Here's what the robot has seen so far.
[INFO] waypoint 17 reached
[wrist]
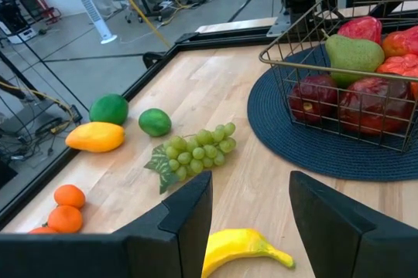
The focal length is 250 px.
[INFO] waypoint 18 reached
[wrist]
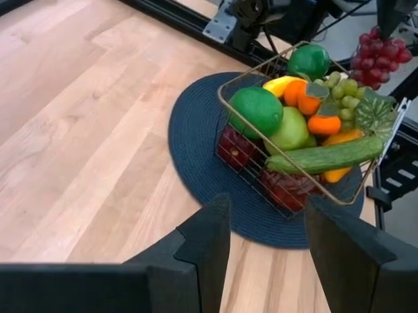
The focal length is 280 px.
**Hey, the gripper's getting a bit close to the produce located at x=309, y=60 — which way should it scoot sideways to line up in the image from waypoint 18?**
Right

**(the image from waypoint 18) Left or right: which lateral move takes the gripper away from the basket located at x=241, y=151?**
Right

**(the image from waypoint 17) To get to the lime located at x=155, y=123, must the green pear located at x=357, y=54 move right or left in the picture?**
Left

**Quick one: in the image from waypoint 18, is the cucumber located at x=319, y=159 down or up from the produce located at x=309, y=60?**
Down

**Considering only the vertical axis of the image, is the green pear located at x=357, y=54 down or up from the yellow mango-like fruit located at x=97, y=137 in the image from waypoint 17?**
Up

